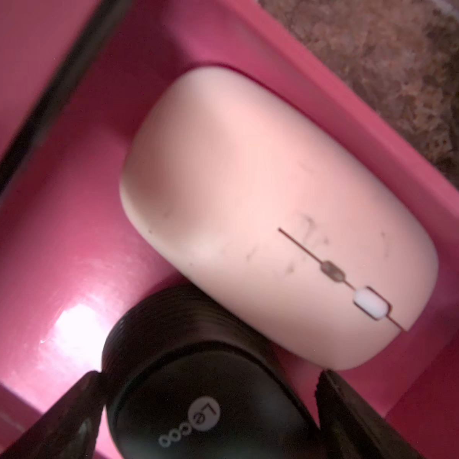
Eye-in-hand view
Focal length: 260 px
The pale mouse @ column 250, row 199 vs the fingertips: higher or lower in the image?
higher
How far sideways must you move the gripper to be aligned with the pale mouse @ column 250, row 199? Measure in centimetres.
1.2 cm right
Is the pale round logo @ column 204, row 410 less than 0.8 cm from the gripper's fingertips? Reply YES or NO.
NO
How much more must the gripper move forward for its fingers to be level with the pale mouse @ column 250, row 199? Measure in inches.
0.4 in
